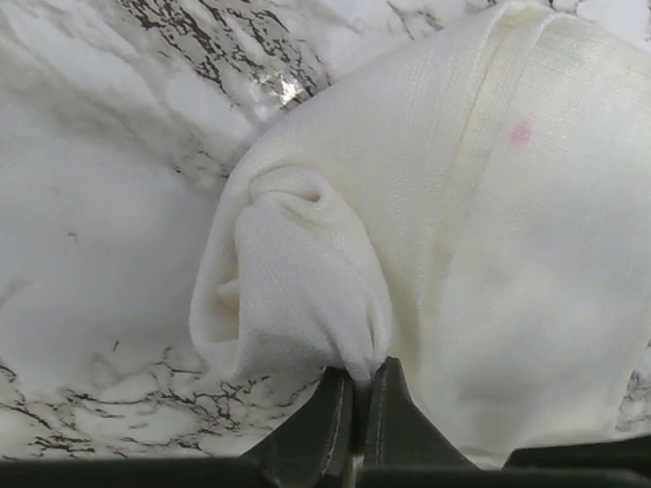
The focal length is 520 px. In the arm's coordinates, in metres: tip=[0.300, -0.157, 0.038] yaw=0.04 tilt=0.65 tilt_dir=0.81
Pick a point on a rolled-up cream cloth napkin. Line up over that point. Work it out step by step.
Rolled-up cream cloth napkin: pixel (476, 212)
Going straight down, the gripper lands at: (334, 335)
Error right in the image ≈ 0.052 m
Error up in the image ≈ 0.034 m
Image right, in the arm's axes = (cos(yaw), sin(yaw)) = (cos(0.04), sin(0.04)) = (0.999, 0.040)
Image up, in the arm's axes = (-sin(yaw), cos(yaw)) = (-0.040, 0.999)
Move = error right * image right + error up * image up = 0.052 * (0.999, 0.040) + 0.034 * (-0.040, 0.999) = (0.051, 0.036) m
New position = tip + move = (0.300, -0.157) + (0.051, 0.036) = (0.351, -0.121) m
Distance to move = sqrt(0.051^2 + 0.036^2) = 0.062 m
Lined up already (within 0.02 m)? 0.062 >= 0.02, so no
